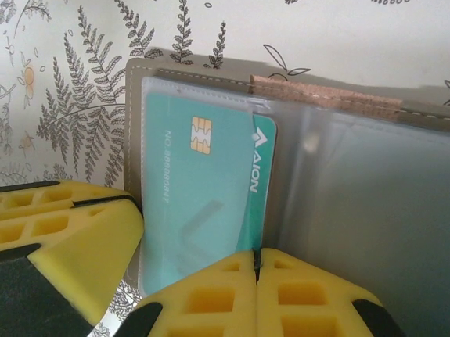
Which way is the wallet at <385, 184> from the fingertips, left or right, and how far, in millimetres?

right by 32 millimetres

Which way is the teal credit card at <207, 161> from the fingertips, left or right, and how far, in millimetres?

left by 16 millimetres

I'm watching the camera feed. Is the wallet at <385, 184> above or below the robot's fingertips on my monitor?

above

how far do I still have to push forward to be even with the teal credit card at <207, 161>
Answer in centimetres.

about 1.9 centimetres

